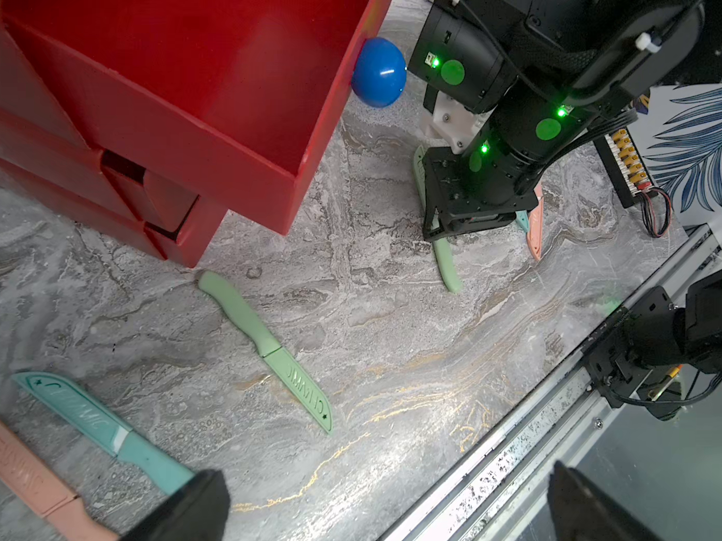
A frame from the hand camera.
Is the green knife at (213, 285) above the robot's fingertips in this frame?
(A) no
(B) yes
B

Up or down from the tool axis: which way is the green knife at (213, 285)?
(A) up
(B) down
B

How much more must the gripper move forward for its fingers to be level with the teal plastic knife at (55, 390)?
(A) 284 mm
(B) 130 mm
B

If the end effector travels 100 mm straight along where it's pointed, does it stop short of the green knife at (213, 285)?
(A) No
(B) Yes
B

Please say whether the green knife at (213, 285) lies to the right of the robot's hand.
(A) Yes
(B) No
B

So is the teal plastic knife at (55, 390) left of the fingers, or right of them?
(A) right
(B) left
B

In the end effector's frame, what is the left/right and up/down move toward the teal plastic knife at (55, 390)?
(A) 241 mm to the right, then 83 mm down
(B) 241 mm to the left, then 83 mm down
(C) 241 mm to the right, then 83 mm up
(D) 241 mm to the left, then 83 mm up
B

